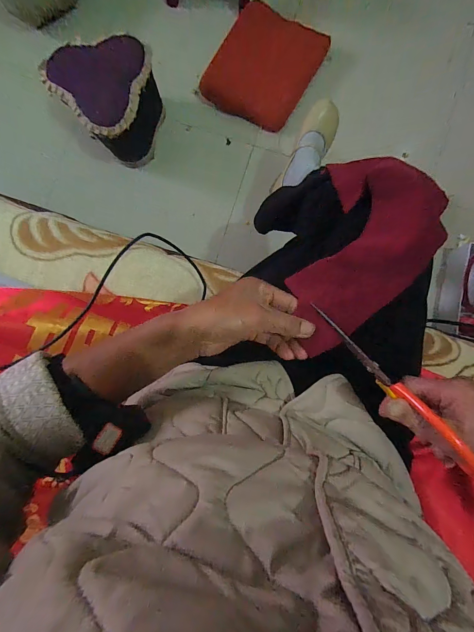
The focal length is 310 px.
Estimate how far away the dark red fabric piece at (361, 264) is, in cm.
34.4
